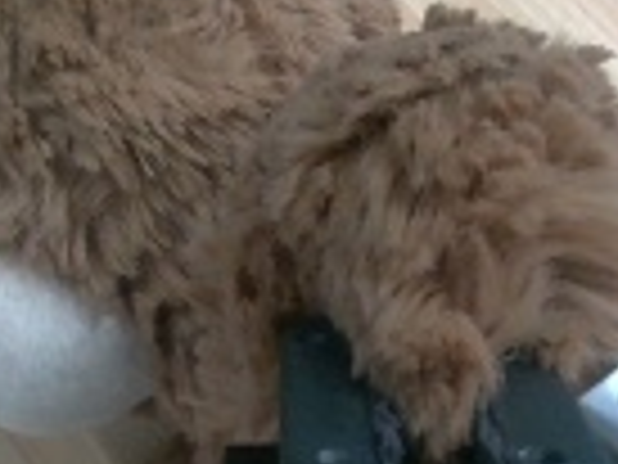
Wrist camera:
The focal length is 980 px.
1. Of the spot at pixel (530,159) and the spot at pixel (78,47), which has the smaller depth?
The spot at pixel (530,159).
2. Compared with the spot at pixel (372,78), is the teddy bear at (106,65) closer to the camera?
No.
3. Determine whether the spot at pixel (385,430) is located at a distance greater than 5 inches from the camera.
No.
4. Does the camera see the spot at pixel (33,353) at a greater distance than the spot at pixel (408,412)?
Yes.
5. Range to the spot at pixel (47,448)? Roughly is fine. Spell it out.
Ten inches.
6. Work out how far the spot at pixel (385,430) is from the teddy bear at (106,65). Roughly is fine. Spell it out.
Four inches.
